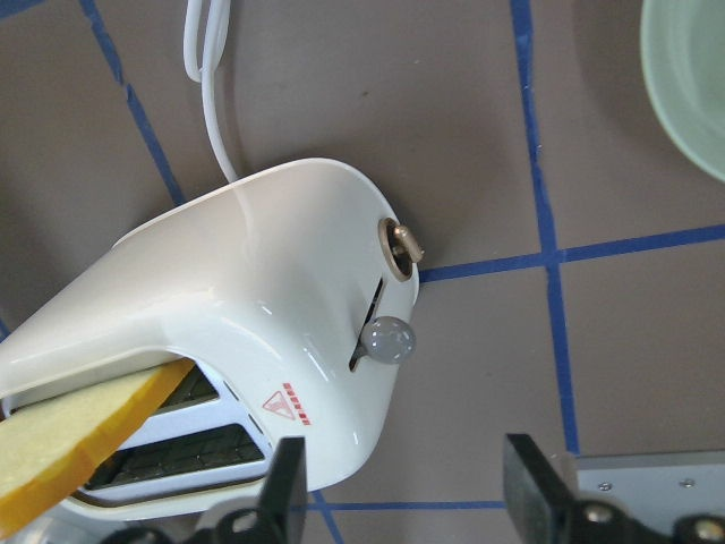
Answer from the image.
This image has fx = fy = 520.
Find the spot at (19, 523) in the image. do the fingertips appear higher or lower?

higher

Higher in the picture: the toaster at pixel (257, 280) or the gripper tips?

the toaster at pixel (257, 280)

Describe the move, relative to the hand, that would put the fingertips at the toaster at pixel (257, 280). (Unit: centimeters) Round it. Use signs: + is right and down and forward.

-6, -5, +7

